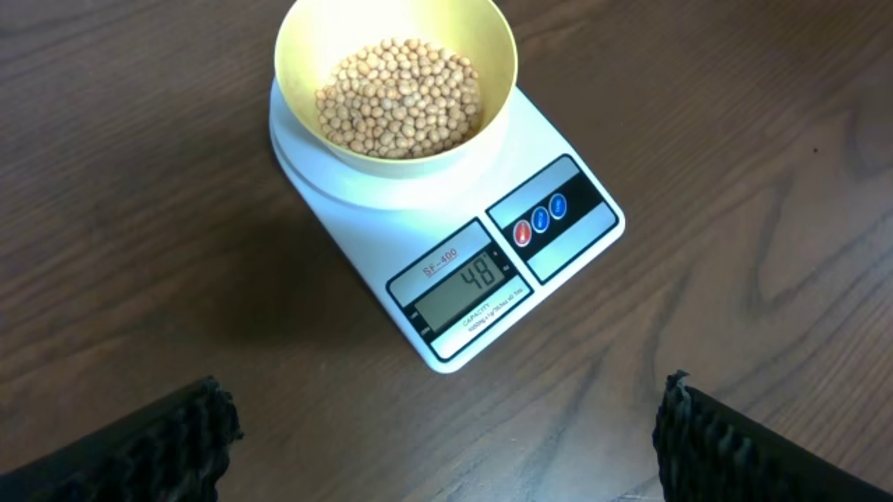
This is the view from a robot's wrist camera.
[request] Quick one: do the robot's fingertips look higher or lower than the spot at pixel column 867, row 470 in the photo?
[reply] higher
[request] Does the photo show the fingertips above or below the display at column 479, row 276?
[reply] below
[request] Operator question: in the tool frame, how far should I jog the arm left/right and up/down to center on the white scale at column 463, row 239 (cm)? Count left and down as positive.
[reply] (-0.8, +3.7)
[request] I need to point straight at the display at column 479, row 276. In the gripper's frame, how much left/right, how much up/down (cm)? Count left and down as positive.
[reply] (-1.7, +5.5)
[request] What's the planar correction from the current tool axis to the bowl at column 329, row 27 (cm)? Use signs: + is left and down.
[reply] (+6.6, -7.4)
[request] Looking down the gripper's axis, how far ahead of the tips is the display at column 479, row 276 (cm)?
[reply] 15.7
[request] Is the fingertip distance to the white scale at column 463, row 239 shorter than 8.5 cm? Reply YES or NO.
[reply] NO
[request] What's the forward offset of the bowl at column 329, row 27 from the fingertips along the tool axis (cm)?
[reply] 20.6
